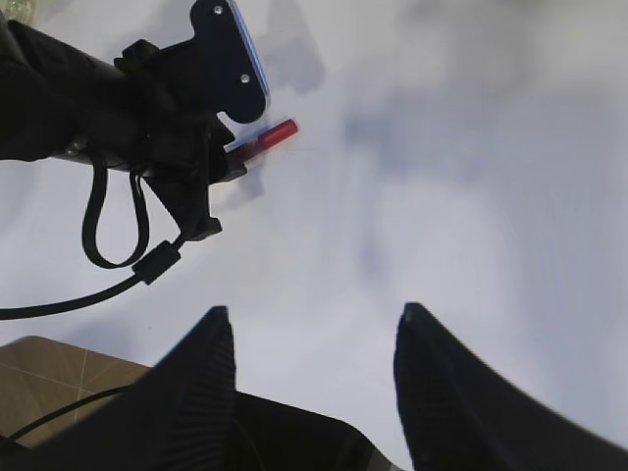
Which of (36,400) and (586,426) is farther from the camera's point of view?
(36,400)

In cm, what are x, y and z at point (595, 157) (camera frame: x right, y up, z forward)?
(19.8, 4.3, 34.4)

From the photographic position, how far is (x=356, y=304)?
15.24 inches

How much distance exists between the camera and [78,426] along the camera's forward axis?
0.070 metres

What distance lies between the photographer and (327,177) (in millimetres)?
398

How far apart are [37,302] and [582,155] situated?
0.495 meters

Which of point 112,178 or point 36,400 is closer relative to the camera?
point 112,178

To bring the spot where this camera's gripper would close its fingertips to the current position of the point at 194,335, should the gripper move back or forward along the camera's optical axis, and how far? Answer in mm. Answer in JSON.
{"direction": "back", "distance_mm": 21}

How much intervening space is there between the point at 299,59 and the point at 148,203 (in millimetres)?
189

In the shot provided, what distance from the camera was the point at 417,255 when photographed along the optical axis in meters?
0.375

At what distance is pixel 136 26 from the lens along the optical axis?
45.6 centimetres

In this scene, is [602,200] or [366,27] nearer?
[602,200]

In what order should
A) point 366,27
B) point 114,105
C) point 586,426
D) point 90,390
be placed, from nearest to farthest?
1. point 114,105
2. point 586,426
3. point 366,27
4. point 90,390

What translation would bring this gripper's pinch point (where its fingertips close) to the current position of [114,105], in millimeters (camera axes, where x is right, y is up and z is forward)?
(-99, 81, 119)

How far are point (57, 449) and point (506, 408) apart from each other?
0.210 ft

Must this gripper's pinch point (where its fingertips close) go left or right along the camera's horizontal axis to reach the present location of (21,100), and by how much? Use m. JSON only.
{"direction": "left", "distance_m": 0.113}

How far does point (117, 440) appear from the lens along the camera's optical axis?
0.218 ft

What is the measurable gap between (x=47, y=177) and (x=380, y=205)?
1.082 feet

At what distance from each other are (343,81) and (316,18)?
0.200 ft

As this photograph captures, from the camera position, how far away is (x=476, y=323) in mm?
362

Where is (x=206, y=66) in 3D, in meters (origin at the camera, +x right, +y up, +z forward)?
(-0.059, 0.081, 0.260)

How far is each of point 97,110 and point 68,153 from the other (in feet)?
0.080

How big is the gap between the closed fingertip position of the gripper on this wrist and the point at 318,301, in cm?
27.8

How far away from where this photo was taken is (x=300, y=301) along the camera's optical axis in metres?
0.400

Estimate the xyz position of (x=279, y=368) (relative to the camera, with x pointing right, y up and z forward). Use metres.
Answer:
(-0.030, -0.126, 0.402)

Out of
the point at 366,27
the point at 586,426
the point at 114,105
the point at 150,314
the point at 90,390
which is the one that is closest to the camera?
the point at 114,105

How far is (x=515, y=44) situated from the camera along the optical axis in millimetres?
362
